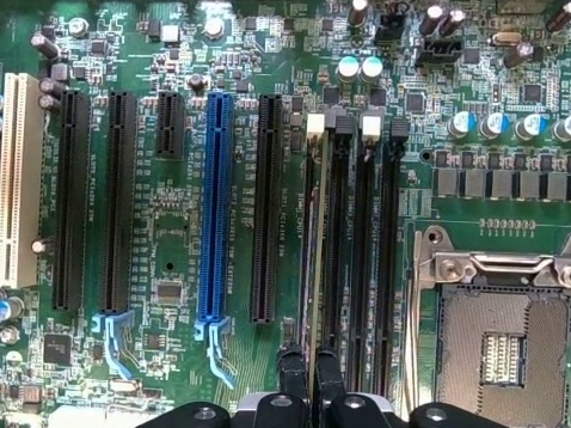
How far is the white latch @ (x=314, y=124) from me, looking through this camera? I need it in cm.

About 17.5 centimeters.

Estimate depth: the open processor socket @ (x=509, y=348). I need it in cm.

About 18.4 centimeters.

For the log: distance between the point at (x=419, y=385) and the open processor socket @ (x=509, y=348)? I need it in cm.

About 3.8 centimeters.

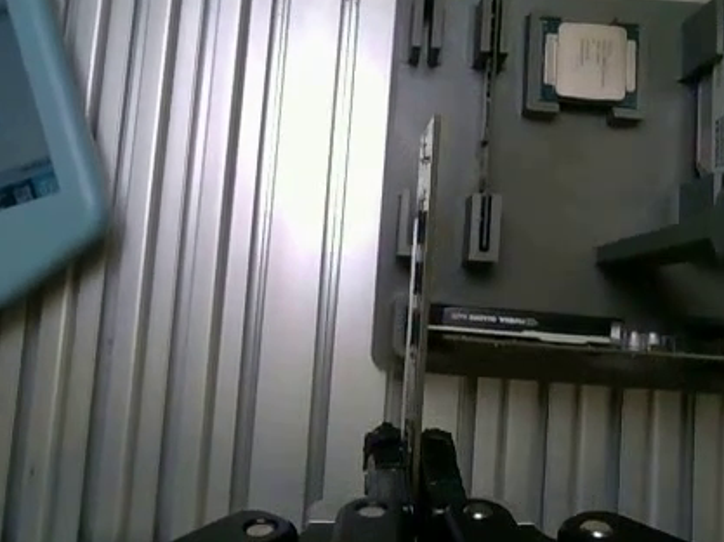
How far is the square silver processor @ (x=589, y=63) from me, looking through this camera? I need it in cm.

About 36.2 centimeters.

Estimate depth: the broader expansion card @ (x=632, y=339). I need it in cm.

About 29.9 centimeters.

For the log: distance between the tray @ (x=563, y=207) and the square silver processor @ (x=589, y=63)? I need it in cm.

About 7.8 centimeters.

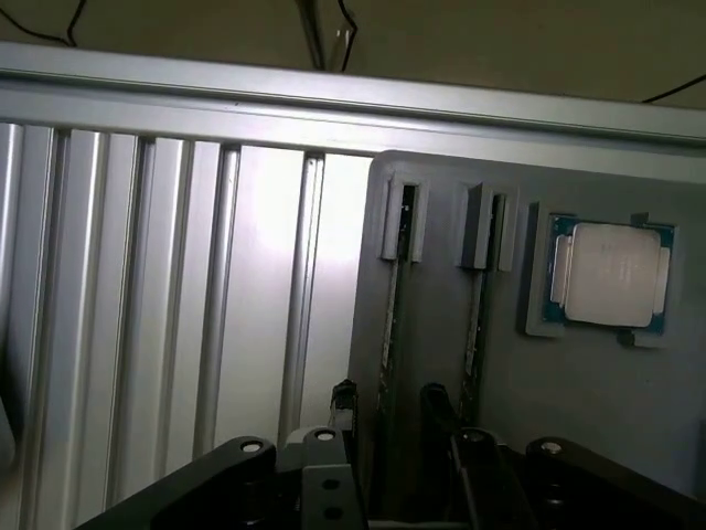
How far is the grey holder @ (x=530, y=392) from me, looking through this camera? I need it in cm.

About 19.3 centimeters.

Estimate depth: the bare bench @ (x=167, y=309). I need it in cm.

About 20.2 centimeters.

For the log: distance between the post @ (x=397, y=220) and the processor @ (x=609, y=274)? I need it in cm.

About 9.2 centimeters.

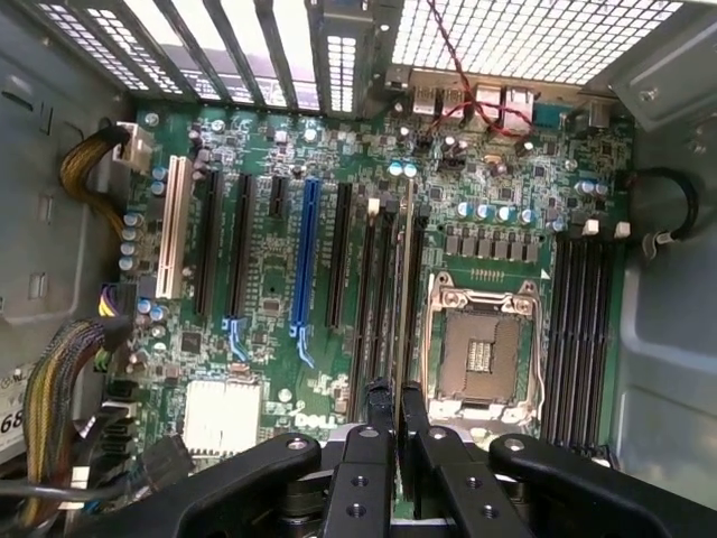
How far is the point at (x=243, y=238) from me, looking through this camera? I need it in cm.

About 26.9 centimeters.

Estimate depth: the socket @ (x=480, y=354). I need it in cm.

About 28.0 centimeters.

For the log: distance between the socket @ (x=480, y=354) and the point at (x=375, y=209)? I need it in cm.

About 11.4 centimeters.

